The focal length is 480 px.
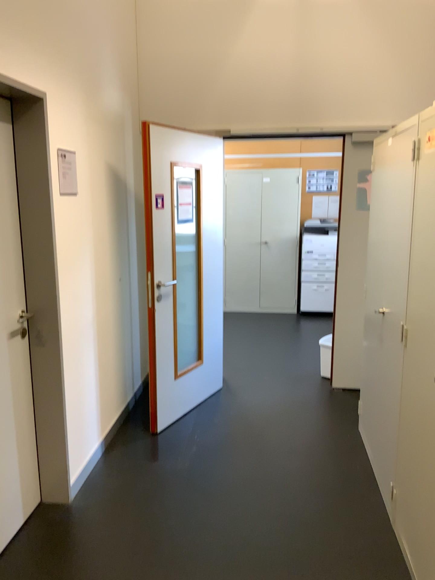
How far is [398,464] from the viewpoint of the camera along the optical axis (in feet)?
7.10

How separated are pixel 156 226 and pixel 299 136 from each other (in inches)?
54.2

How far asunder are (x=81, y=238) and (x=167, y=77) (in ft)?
5.68

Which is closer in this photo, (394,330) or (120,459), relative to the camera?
(394,330)

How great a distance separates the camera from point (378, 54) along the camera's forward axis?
349 centimetres

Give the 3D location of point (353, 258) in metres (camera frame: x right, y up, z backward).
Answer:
(1.06, 0.20, -3.74)

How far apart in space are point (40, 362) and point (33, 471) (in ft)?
1.92

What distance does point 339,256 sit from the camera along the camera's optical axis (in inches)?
153

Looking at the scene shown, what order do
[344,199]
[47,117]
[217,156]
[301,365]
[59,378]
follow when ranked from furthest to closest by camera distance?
[301,365]
[344,199]
[217,156]
[59,378]
[47,117]

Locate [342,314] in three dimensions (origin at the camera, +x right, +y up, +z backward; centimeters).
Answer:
(97, -24, -372)

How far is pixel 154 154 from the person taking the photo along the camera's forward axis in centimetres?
301

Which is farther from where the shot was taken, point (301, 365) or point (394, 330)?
point (301, 365)

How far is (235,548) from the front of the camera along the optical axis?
85.8 inches

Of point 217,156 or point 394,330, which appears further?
point 217,156

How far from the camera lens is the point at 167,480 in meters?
2.70

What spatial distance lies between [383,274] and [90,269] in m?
1.59

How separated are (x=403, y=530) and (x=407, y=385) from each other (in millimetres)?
622

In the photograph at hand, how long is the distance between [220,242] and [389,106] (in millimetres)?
1604

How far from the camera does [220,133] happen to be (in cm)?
364

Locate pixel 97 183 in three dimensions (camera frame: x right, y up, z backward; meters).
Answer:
(-0.71, 0.59, -2.86)

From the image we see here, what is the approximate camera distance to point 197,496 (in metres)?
2.56

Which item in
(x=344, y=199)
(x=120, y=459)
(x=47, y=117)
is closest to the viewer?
(x=47, y=117)

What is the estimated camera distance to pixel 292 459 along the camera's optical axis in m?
2.89
